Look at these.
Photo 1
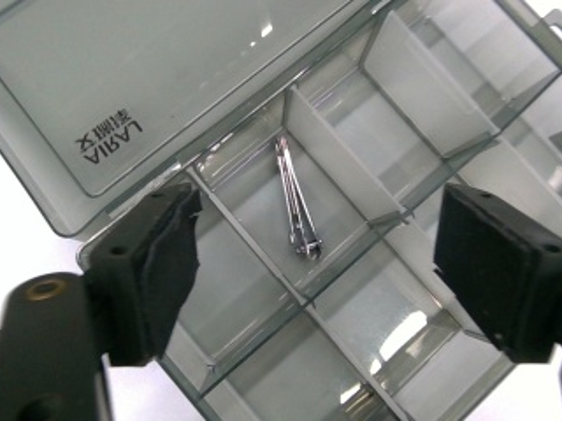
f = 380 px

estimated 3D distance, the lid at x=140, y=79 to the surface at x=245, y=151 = 5.4cm
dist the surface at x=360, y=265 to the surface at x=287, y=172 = 5.4cm
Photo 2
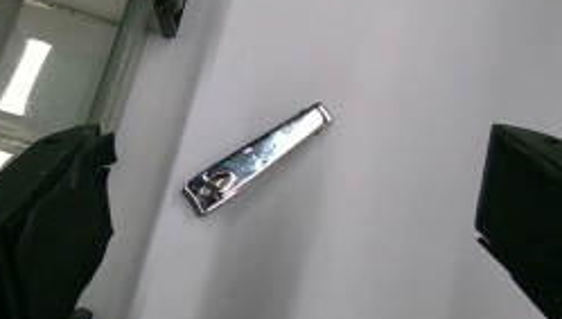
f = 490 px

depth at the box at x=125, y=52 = 12.9cm
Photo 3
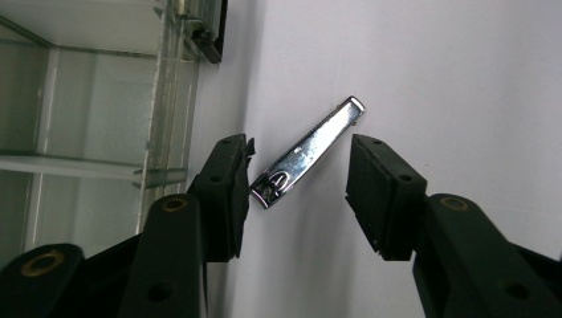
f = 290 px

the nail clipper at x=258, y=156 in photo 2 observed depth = 16.2cm
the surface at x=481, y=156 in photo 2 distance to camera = 18.3cm
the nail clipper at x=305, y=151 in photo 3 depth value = 11.2cm
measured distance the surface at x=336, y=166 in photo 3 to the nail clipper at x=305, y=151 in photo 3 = 1.6cm
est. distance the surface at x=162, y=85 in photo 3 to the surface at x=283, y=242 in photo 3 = 7.6cm
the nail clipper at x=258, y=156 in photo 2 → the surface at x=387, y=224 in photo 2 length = 5.1cm
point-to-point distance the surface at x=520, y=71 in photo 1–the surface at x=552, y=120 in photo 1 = 3.4cm
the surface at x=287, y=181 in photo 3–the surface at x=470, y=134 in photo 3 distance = 8.0cm
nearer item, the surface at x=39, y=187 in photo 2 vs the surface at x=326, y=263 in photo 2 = the surface at x=39, y=187 in photo 2
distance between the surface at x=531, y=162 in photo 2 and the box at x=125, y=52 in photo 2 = 10.0cm
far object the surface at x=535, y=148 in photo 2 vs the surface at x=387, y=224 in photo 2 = the surface at x=387, y=224 in photo 2
